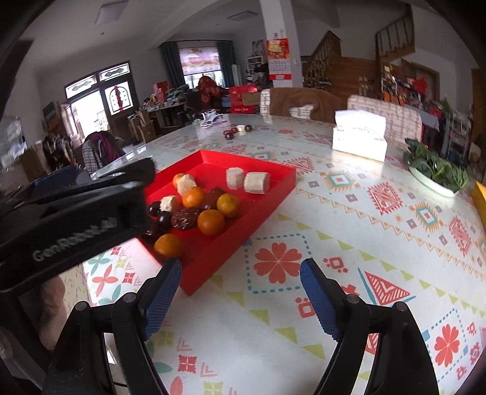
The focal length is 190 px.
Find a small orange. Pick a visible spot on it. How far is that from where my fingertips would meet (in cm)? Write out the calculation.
Where the fingertips would meet: pixel (241, 261), depth ≈ 12.9 cm
Small orange: pixel (211, 224), depth ≈ 22.0 cm
Ahead = object depth - fingertip depth = 22.0 - 12.9 = 9.1 cm
Right of the fingertips ≈ -3.5 cm
Down from the fingertips ≈ -1.9 cm
Distance = √(ahead² + right² + down²) = √(9.1² + (-3.5)² + (-1.9)²) = 9.9 cm
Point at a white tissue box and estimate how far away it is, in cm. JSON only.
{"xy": [363, 145], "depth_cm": 34.5}
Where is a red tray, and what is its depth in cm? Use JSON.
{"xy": [206, 252], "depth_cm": 17.3}
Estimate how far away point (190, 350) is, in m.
0.128
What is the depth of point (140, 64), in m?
3.410
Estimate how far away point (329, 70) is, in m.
2.783
